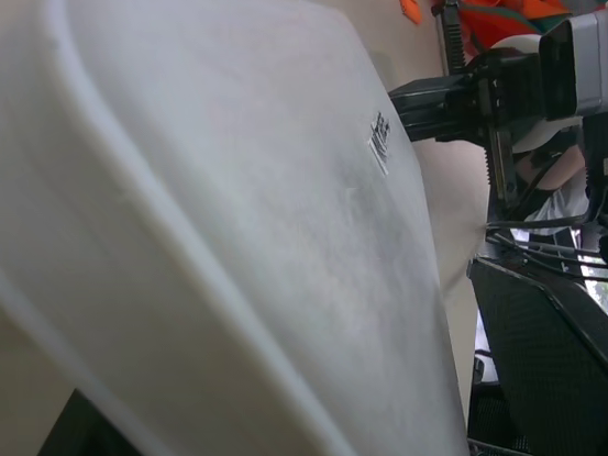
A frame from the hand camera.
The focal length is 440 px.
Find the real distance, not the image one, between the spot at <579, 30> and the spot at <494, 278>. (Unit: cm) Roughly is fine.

approx. 17 cm

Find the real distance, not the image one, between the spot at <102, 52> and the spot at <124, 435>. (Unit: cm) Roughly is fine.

approx. 5 cm

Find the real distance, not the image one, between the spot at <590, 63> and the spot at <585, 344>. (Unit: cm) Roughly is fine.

approx. 18 cm

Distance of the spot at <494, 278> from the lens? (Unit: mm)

approx. 84 mm

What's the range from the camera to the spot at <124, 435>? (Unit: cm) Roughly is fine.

approx. 6 cm

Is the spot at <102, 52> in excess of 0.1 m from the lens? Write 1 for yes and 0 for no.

0

